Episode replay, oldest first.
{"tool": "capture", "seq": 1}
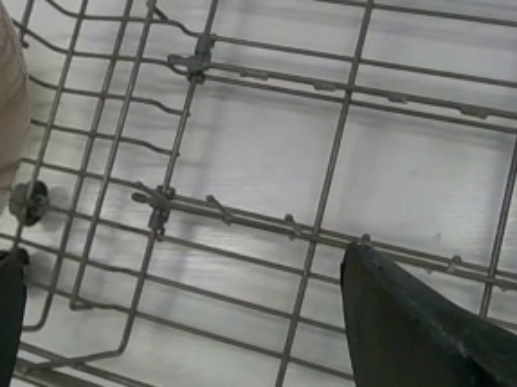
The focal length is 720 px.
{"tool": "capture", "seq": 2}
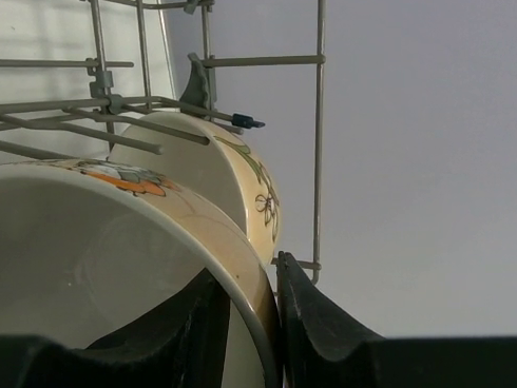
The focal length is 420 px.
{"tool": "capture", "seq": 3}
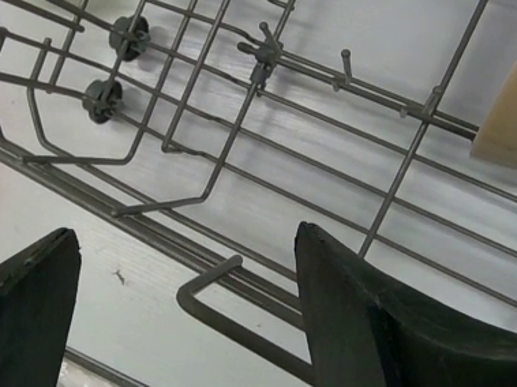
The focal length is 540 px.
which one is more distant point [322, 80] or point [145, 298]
Point [145, 298]

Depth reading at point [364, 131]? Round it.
36 cm

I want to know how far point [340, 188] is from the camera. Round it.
37 cm

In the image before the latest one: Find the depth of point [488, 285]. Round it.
42 cm

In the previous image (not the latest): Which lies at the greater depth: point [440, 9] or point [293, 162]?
Point [293, 162]

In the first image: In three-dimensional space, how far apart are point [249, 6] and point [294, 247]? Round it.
18 cm

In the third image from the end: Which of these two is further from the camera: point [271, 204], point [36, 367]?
Point [271, 204]

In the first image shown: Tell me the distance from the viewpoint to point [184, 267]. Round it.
50 cm

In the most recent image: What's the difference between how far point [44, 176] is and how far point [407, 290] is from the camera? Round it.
16 cm

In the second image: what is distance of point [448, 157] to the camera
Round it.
39 cm

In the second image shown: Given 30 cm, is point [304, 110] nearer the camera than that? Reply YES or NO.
NO

